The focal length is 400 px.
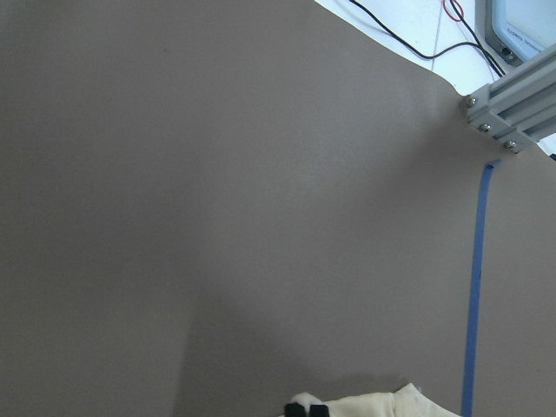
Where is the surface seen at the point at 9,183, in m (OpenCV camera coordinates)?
(-0.134, -0.014, 0.201)

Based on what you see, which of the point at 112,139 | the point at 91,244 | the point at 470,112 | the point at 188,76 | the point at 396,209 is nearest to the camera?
the point at 91,244

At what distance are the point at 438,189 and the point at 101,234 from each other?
0.25 meters

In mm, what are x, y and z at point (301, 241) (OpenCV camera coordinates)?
(15, 20, 261)

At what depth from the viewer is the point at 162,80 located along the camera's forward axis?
0.25m

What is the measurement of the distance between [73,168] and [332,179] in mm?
164

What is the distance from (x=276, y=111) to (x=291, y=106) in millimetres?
14

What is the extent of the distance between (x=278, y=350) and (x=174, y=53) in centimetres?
19.7

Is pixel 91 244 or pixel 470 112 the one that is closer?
pixel 91 244

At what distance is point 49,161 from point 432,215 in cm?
26.5

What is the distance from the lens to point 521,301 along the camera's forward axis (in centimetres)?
33.2

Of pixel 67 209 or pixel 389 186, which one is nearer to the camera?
pixel 67 209

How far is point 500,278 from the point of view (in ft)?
1.08

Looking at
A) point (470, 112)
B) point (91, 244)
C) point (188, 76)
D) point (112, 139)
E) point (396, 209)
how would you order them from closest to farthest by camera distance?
point (91, 244)
point (112, 139)
point (188, 76)
point (396, 209)
point (470, 112)

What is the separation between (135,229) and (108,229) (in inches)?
0.55

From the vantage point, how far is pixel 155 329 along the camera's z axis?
21.0cm

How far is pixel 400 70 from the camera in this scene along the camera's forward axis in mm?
350

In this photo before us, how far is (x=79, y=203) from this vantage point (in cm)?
21.2

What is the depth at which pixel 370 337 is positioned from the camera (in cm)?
26.2

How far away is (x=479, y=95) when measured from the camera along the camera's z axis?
14.16 inches

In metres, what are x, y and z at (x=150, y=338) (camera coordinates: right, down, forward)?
(-0.066, 0.065, 0.207)

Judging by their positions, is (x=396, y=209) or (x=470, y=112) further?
(x=470, y=112)

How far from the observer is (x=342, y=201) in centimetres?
28.4
